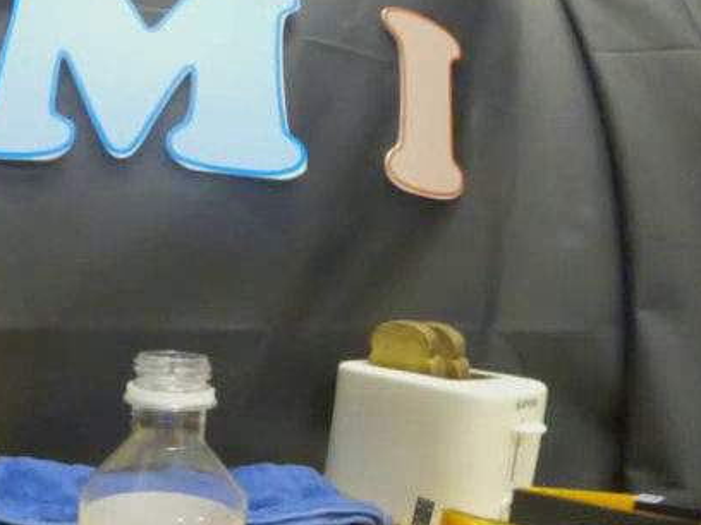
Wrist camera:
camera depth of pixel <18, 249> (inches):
18.2
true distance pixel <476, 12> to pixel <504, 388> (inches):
28.6
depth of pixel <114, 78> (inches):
21.0
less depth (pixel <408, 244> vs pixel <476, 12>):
pixel <408, 244>
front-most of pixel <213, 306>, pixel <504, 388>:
pixel <504, 388>
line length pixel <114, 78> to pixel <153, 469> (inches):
20.4
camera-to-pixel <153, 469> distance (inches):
6.4
